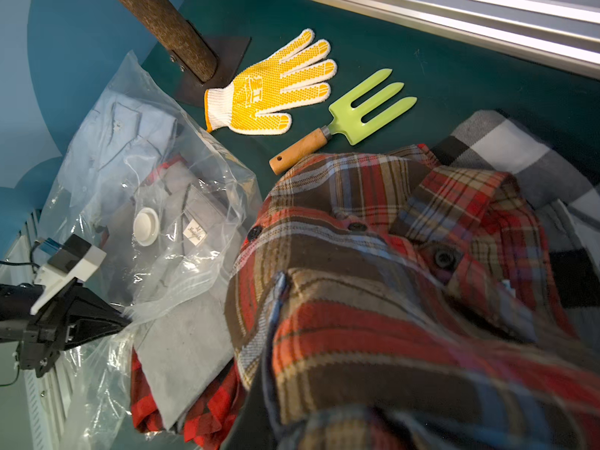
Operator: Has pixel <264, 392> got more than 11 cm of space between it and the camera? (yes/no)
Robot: No.
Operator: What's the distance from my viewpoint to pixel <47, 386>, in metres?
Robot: About 0.448 m from the camera.
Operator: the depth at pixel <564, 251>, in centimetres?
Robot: Its depth is about 20.5 cm.
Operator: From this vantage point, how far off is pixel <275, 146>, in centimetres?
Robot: It's roughly 37.6 cm from the lens.
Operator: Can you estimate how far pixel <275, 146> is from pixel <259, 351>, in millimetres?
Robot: Estimated: 318 mm.
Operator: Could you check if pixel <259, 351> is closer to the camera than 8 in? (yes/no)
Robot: Yes.
